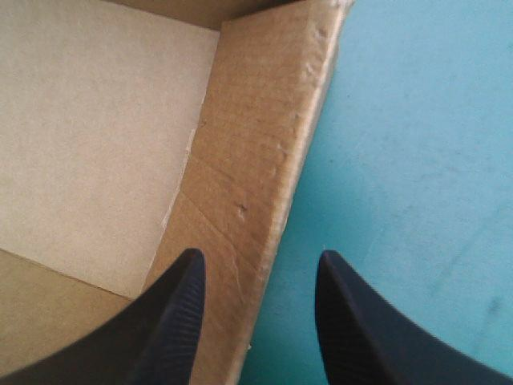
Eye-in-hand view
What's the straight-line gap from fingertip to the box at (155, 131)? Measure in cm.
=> 15.1 cm
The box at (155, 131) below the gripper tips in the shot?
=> no
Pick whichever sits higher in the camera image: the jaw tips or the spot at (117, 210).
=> the spot at (117, 210)
